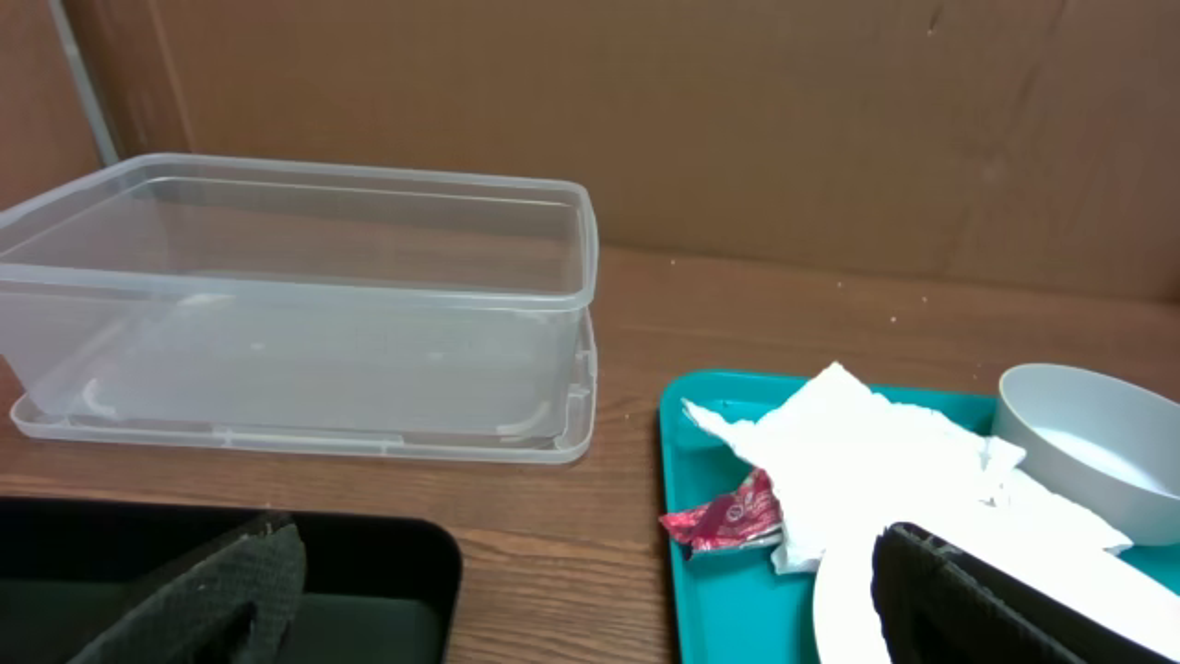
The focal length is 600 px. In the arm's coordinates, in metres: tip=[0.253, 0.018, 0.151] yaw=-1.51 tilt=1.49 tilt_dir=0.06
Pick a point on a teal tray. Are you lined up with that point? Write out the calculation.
Teal tray: at (743, 607)
Going straight down, the gripper lands: below the image
Gap right in the image ≈ 0.083 m
Gap up in the image ≈ 0.104 m
Image right, in the arm's axes = (cos(yaw), sin(yaw)) = (cos(-1.51), sin(-1.51)) = (0.061, -0.998)
Image up, in the arm's axes = (-sin(yaw), cos(yaw)) = (0.998, 0.061)
Move = gap right × image right + gap up × image up = 0.083 × (0.061, -0.998) + 0.104 × (0.998, 0.061) = (0.109, -0.076) m
New position = tip + move = (0.253, 0.018) + (0.109, -0.076) = (0.362, -0.058) m
Length of the move = √(0.109² + (-0.076)²) = 0.133 m
Lined up (within 0.02 m)? 0.133 ≥ 0.02, so no
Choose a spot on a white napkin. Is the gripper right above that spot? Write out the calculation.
White napkin: at (861, 454)
Going straight down, the gripper lands: below the image
Gap right in the image ≈ 0.165 m
Gap up in the image ≈ 0.191 m
Image right, in the arm's axes = (cos(yaw), sin(yaw)) = (cos(-1.51), sin(-1.51)) = (0.061, -0.998)
Image up, in the arm's axes = (-sin(yaw), cos(yaw)) = (0.998, 0.061)
Move = gap right × image right + gap up × image up = 0.165 × (0.061, -0.998) + 0.191 × (0.998, 0.061) = (0.201, -0.153) m
New position = tip + move = (0.253, 0.018) + (0.201, -0.153) = (0.454, -0.135) m
Length of the move = √(0.201² + (-0.153)²) = 0.253 m
Lined up (within 0.02 m)? 0.253 ≥ 0.02, so no
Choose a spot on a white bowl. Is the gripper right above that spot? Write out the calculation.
White bowl: at (1096, 426)
Going straight down, the gripper lands: below the image
Gap right in the image ≈ 0.336 m
Gap up in the image ≈ 0.234 m
Image right, in the arm's axes = (cos(yaw), sin(yaw)) = (cos(-1.51), sin(-1.51)) = (0.061, -0.998)
Image up, in the arm's axes = (-sin(yaw), cos(yaw)) = (0.998, 0.061)
Move = gap right × image right + gap up × image up = 0.336 × (0.061, -0.998) + 0.234 × (0.998, 0.061) = (0.254, -0.321) m
New position = tip + move = (0.253, 0.018) + (0.254, -0.321) = (0.507, -0.303) m
Length of the move = √(0.254² + (-0.321)²) = 0.409 m
Lined up (within 0.02 m)? 0.409 ≥ 0.02, so no
